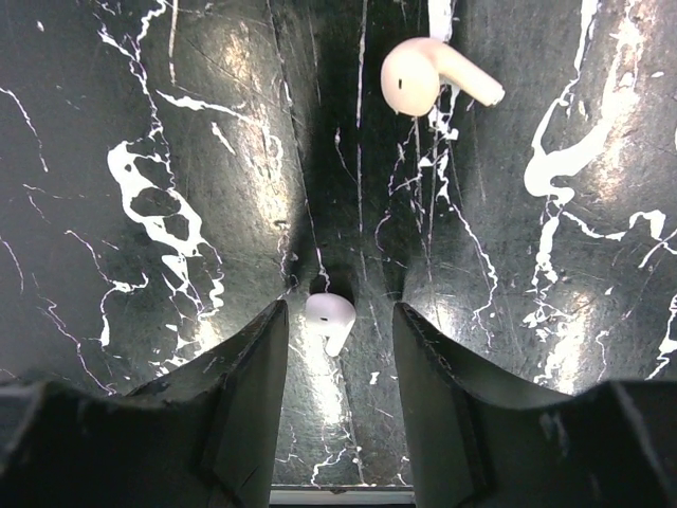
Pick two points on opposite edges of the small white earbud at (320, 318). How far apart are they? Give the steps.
Real size ≈ 1.9 cm
Edges: (305, 311), (349, 333)
Size in the image = √((349 − 305)² + (333 − 311)²) = 49 px
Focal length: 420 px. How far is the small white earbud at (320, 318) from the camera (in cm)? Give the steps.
Depth = focal length × real size ÷ size in the image = 420 × 1.9 ÷ 49 = 16.3 cm
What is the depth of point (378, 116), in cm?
11.8
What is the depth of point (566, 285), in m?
0.144
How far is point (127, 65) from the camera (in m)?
0.115
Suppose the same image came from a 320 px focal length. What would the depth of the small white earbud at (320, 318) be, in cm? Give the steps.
Depth = focal length × real size ÷ size in the image = 320 × 1.9 ÷ 49 = 12.4 cm
